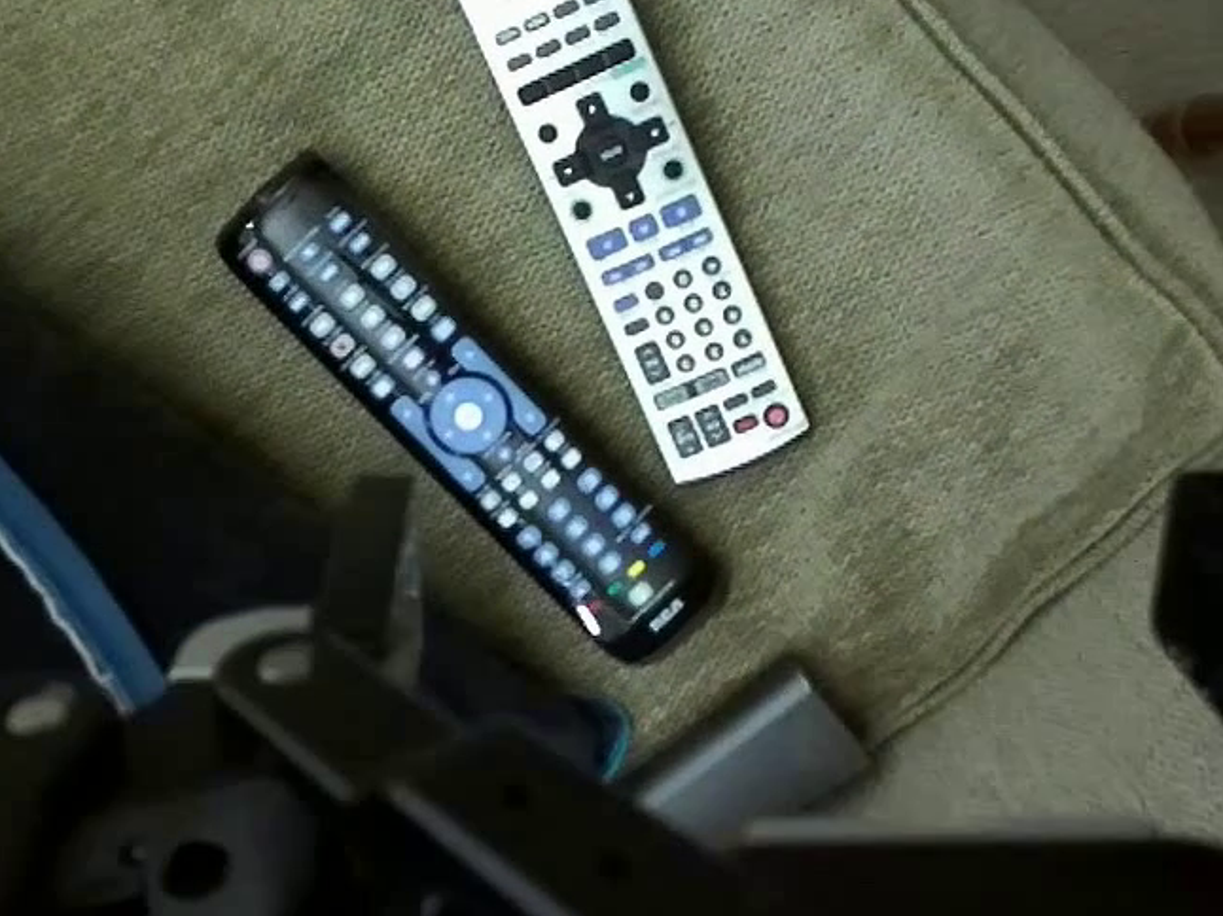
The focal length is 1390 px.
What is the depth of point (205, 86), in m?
0.474
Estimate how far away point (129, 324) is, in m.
0.481
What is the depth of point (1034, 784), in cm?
43.6
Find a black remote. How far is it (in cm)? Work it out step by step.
Position in the image: (320, 262)
Edge pixels: (257, 195), (683, 631)
Size in the image = sqrt((683 - 257)^2 + (631 - 195)^2) = 610 px
True size: about 20.5 cm
Distance from the camera = focal length * true size / size in the image = 1390 * 20.5 / 610 = 46.7 cm
